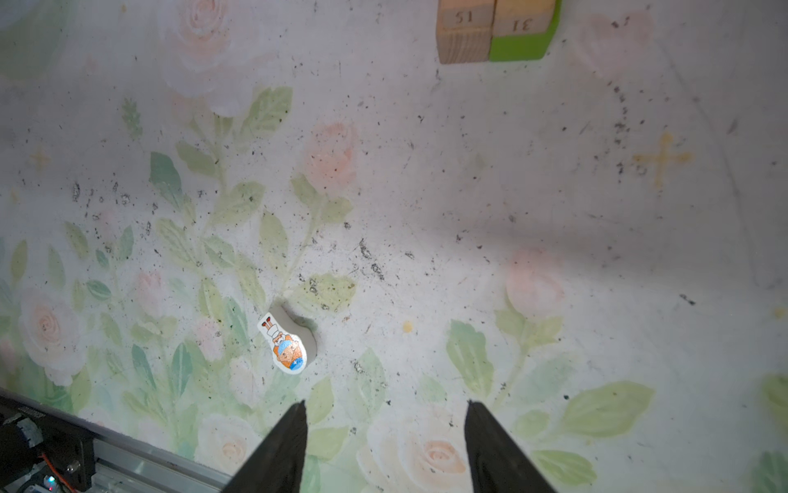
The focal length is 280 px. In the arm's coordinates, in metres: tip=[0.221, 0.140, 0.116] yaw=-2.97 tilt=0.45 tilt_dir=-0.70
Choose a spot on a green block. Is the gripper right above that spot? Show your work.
Green block: at (526, 47)
Where the gripper would land: (428, 317)
Error right in the picture ≈ 0.052 m
Error up in the picture ≈ 0.149 m
Picture right, in the arm's axes = (cos(yaw), sin(yaw)) = (cos(-2.97), sin(-2.97)) = (-0.985, -0.171)
Picture up, in the arm's axes = (-sin(yaw), cos(yaw)) = (0.171, -0.985)
Move = error right × picture right + error up × picture up = 0.052 × (-0.985, -0.171) + 0.149 × (0.171, -0.985) = (-0.026, -0.156) m
New position = tip + move = (0.221, 0.140) + (-0.026, -0.156) = (0.195, -0.016) m
Length of the move = √((-0.026)² + (-0.156)²) = 0.158 m
Lined up (within 0.02 m)? 0.158 ≥ 0.02, so no
